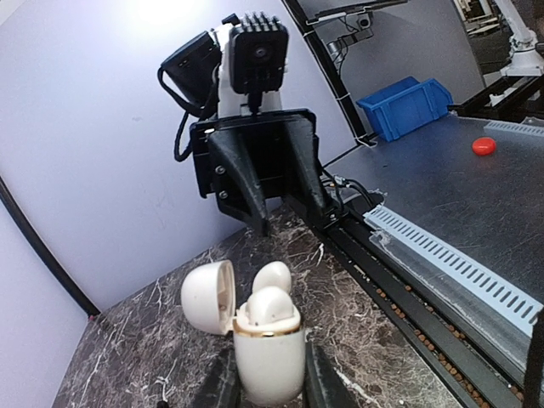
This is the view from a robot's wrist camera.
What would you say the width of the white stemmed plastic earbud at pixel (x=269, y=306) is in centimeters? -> About 1.4cm
